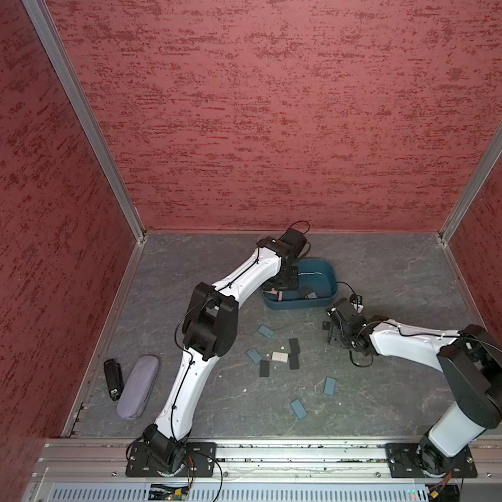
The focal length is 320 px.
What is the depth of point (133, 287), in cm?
108.1
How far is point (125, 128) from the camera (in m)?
0.944
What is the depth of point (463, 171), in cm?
105.4
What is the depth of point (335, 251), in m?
1.186
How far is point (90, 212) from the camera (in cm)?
94.6
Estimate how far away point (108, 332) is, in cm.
101.0
